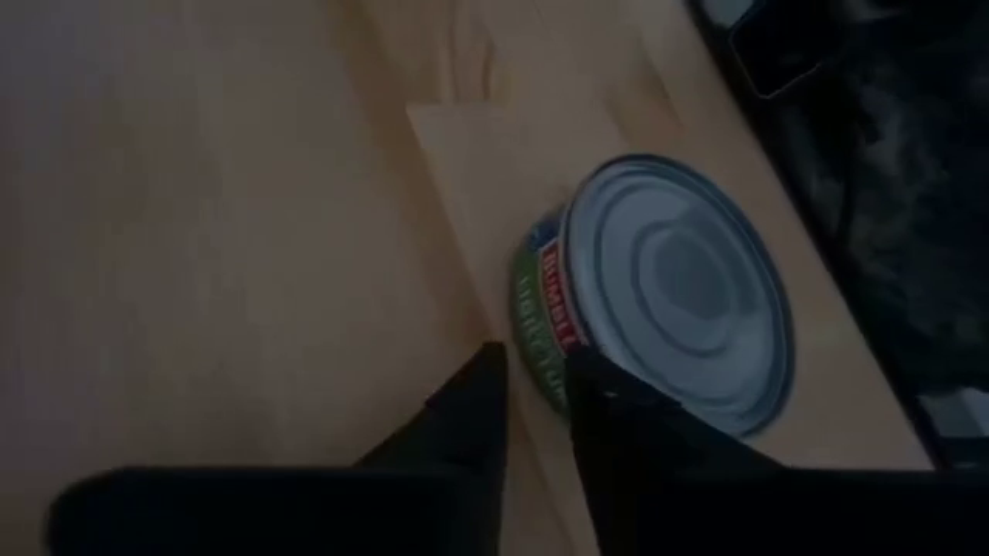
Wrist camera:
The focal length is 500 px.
**How far away from the viewer does the silver-topped tin seen at column 666, row 294 sit?
Options: 4cm | 7cm | 14cm**
14cm

**Is the gripper lined up with the silver-topped tin seen at column 666, row 294 to within 2cm?
Options: No | Yes**
No

